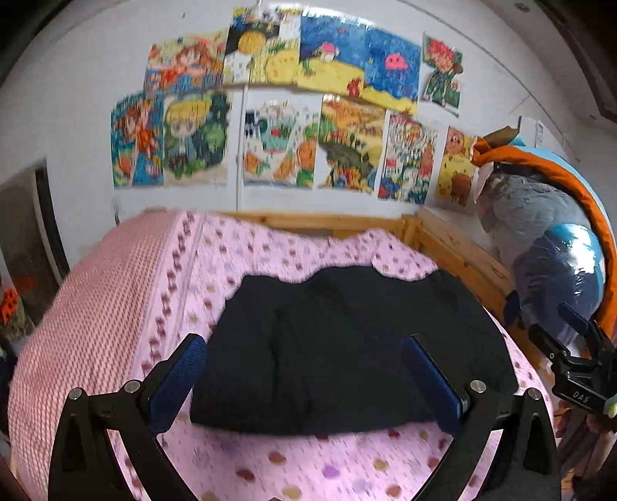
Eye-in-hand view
At which pixel can you see the pink dotted bedspread, and how far away, in inches?
=> (270, 262), 22.9 inches
In this picture, how far from the camera is the black garment @ (347, 347), in inches? Tell me briefly.
=> The scene depth at the black garment @ (347, 347) is 11.1 inches.
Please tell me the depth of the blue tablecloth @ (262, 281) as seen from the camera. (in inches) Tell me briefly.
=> There isn't a blue tablecloth in this view.
